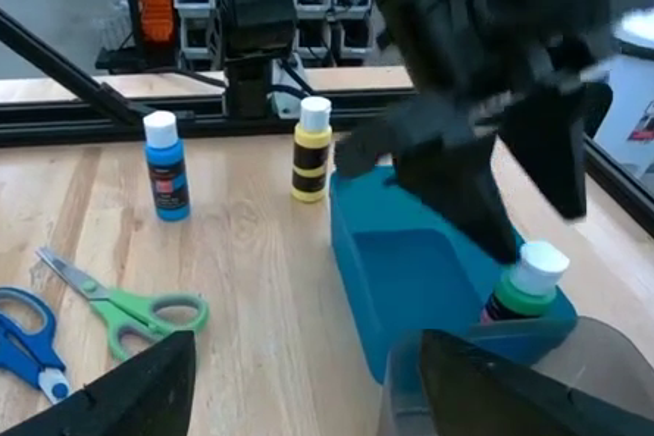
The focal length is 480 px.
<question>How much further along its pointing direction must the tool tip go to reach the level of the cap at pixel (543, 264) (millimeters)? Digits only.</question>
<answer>163</answer>
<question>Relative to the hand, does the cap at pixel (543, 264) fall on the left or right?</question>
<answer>right</answer>
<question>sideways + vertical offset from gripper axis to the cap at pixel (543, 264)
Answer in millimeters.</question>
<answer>155 to the right, then 41 down</answer>
